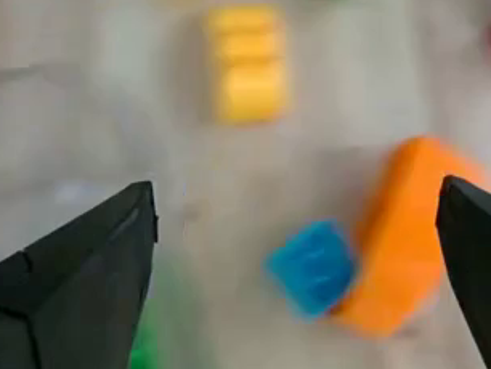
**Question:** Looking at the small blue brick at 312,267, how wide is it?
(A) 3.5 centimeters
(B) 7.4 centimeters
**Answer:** (A)

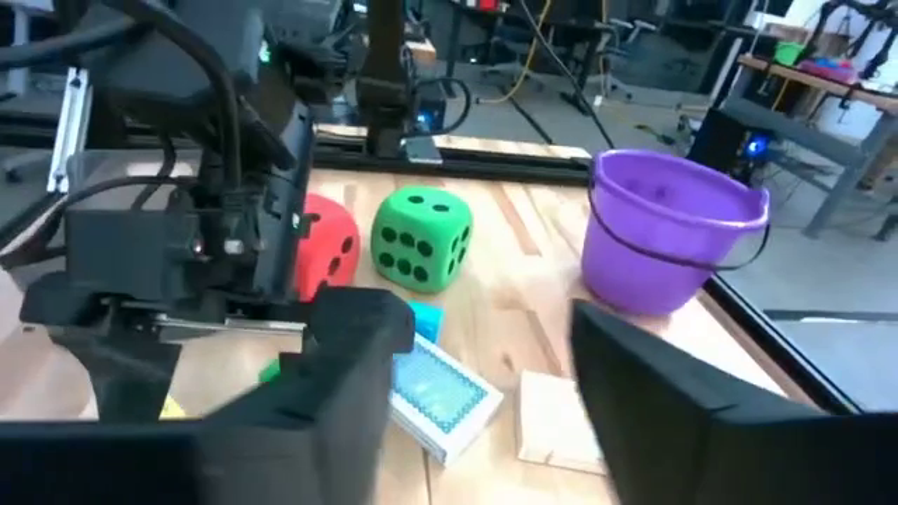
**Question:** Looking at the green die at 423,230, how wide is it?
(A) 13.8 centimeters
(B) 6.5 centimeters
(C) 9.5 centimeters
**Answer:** (C)

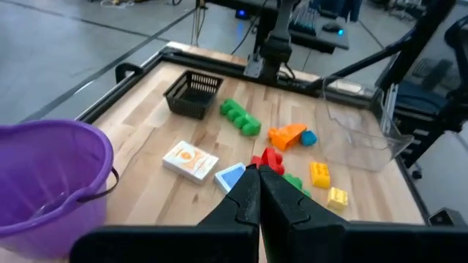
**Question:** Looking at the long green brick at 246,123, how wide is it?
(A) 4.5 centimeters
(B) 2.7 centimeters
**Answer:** (A)

